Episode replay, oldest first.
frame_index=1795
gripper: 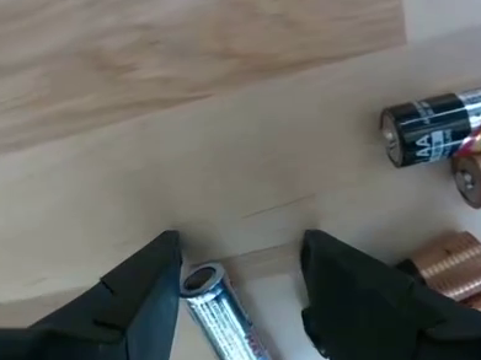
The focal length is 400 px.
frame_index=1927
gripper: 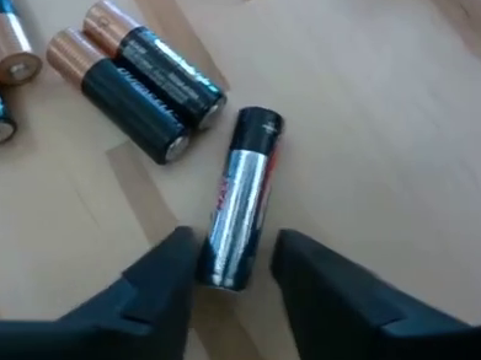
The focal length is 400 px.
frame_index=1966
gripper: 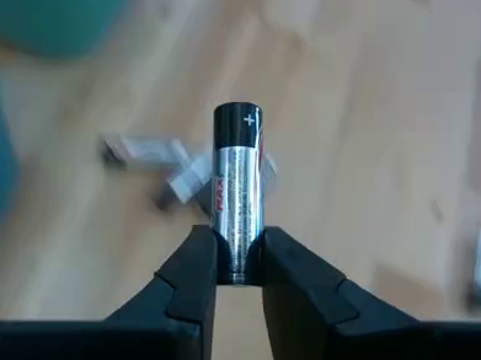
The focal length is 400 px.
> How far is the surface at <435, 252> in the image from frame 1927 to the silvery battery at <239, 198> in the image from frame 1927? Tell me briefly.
About 0.050 meters, straight-line.
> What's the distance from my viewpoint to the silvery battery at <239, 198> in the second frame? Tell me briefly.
Close to 0.093 meters.
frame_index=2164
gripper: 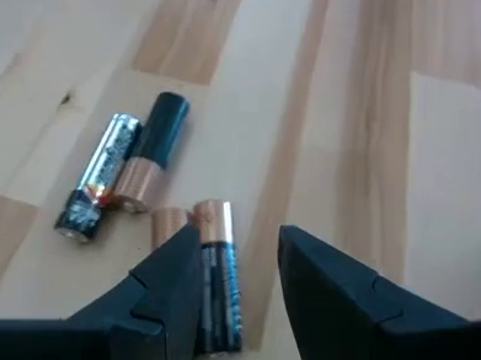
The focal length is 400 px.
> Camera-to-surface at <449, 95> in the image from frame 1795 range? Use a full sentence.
The camera is 0.087 meters from the surface at <449, 95> in the image from frame 1795.
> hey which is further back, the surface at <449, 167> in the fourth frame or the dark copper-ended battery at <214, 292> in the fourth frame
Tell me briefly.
the surface at <449, 167> in the fourth frame
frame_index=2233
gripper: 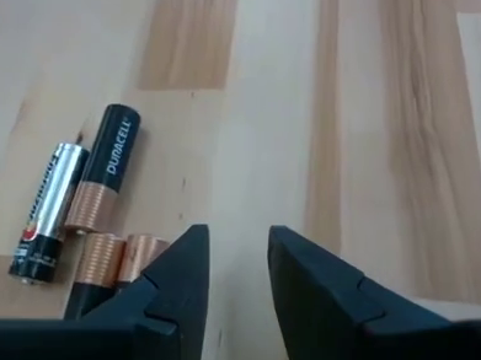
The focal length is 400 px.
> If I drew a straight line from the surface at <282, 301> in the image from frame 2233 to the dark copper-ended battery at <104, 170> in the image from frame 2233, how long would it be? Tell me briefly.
Approximately 0.074 meters.
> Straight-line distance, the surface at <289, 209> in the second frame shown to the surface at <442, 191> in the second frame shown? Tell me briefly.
Estimated: 0.039 meters.
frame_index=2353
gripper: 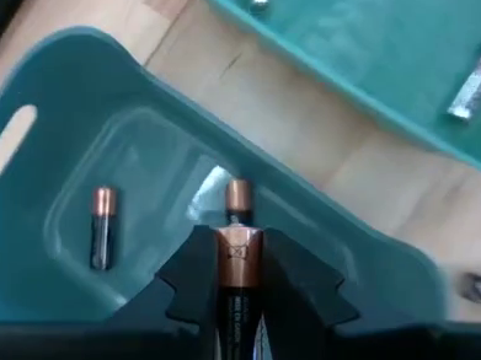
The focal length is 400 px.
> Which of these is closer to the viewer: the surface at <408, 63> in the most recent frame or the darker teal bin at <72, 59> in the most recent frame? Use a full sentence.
It looks like the darker teal bin at <72, 59> in the most recent frame is nearer.
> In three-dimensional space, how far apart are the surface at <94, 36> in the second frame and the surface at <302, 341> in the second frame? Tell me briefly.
They're about 0.090 meters apart.
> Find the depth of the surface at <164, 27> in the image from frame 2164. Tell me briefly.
That's 0.189 meters.
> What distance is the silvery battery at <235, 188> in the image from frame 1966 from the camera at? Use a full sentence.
The silvery battery at <235, 188> in the image from frame 1966 sits about 0.096 meters away.
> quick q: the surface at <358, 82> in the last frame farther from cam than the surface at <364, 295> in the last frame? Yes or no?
Yes
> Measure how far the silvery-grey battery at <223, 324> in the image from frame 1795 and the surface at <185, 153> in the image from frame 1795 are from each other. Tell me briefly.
Approximately 0.046 meters.
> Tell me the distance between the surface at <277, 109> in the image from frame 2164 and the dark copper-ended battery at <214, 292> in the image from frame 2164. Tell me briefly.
Best guess: 0.086 meters.
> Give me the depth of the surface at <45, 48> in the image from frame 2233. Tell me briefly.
Approximately 0.178 meters.
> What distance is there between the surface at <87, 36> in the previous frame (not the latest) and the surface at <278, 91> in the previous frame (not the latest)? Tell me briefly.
roughly 0.094 meters
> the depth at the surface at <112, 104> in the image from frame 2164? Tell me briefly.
Estimated at 0.163 meters.
